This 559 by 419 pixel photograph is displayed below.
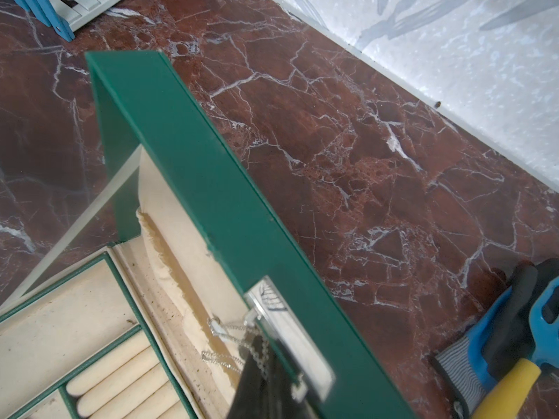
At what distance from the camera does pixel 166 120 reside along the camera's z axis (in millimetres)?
84

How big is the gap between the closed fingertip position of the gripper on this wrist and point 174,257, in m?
0.109

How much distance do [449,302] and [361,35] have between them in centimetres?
41.0

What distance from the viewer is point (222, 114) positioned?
32.1 cm

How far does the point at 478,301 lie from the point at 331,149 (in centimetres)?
27.0

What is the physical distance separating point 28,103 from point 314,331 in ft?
1.336

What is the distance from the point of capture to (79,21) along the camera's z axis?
0.302 m

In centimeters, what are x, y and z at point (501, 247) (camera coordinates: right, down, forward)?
(31.7, 5.1, 35.5)

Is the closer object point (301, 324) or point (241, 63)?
point (301, 324)

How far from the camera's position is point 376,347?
281 mm

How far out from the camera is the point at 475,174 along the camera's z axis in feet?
1.254

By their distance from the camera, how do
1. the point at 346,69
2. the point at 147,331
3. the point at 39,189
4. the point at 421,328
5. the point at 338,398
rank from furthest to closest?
the point at 346,69, the point at 421,328, the point at 39,189, the point at 147,331, the point at 338,398

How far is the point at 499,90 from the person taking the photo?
1.244 feet

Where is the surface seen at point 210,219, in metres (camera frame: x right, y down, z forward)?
(-0.022, 0.003, 0.074)

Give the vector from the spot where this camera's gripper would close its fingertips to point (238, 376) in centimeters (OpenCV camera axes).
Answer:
(-2.4, 5.5, 6.5)

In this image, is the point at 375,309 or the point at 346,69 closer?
the point at 375,309

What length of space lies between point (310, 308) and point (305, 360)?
0.015m

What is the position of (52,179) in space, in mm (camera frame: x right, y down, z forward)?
(-261, -32, 256)

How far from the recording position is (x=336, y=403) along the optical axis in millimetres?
67

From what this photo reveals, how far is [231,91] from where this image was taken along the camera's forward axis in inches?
13.16

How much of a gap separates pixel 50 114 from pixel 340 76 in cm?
40.2

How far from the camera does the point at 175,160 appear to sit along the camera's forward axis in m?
0.078

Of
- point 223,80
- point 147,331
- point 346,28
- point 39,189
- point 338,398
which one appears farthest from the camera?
point 346,28

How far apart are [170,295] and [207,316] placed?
4.2cm

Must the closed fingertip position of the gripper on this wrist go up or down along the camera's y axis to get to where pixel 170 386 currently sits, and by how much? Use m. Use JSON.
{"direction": "down", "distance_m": 0.082}

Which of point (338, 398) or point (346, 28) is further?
point (346, 28)

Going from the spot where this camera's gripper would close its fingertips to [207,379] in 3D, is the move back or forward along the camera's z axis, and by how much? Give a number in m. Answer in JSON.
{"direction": "forward", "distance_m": 0.097}
